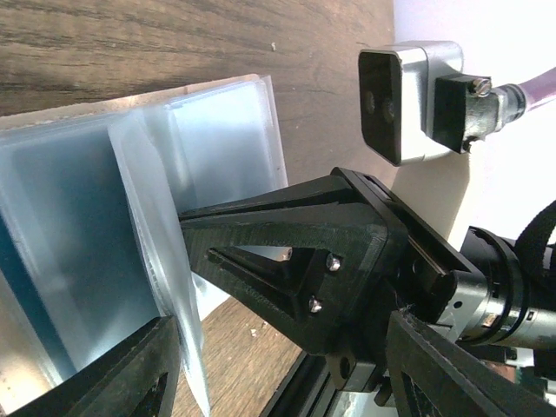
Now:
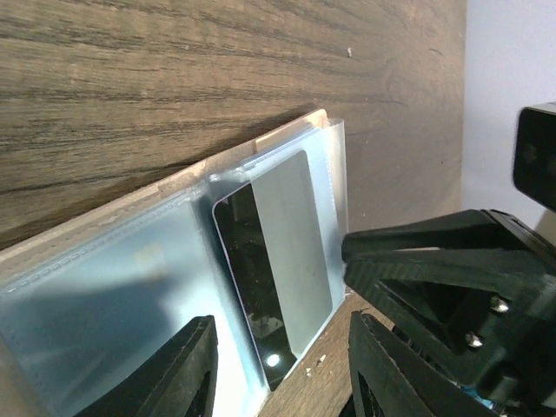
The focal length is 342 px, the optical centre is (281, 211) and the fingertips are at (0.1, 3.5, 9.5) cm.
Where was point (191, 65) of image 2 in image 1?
[119, 60]
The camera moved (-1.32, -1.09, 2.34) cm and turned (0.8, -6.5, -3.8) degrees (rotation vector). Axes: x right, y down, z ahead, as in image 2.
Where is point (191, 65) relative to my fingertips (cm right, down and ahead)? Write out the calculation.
Same point in image 1: (119, 60)
Lens distortion: small, but the shift is too small to rely on once the turn is undone
Depth ~ 10.8 cm
Right of the camera = (x - centre x) * depth / focal length = (191 - 281) * 10.8 / 342 = -2.8 cm
Down from the camera = (y - centre y) * depth / focal length = (65 - 211) * 10.8 / 342 = -4.6 cm
From the fingertips = (right, down, depth) - fingertips = (-2.8, -4.6, 10.8) - (0.1, 3.5, 9.5) = (-2.9, -8.1, 1.3) cm
Would closing now pinch that exact spot? no
